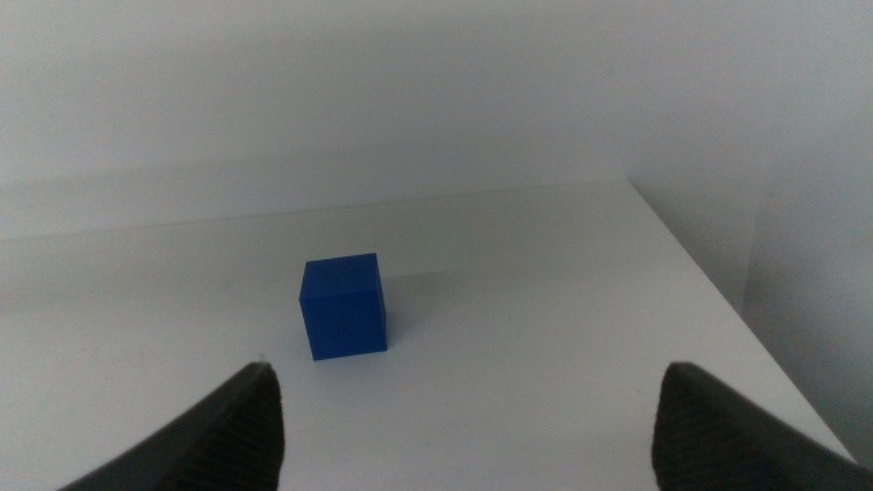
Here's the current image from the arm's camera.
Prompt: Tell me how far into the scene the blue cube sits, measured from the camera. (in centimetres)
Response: 39.5 cm.

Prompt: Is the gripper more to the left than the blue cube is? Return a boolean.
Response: False

